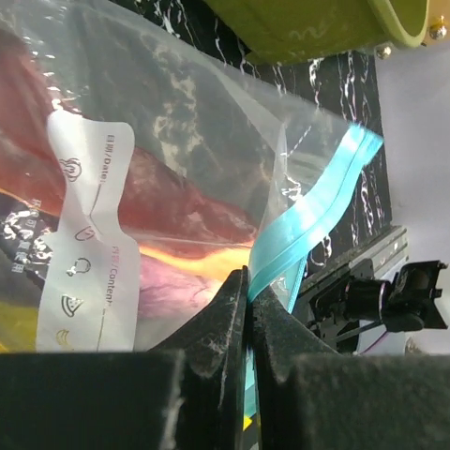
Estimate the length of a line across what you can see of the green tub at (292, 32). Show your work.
Actual size ≈ 17.4 cm
Edge pixels: (235, 31), (425, 31)
Size in pixels = 425 − 235 = 190 px
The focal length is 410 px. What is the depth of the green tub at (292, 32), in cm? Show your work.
Depth = focal length × actual size ÷ size in pixels = 410 × 17.4 ÷ 190 = 37.5 cm
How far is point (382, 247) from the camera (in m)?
0.741
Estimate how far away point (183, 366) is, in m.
0.037
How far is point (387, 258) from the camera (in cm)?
76.0
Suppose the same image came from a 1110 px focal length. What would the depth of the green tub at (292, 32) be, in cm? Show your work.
Depth = focal length × actual size ÷ size in pixels = 1110 × 17.4 ÷ 190 = 101.7 cm
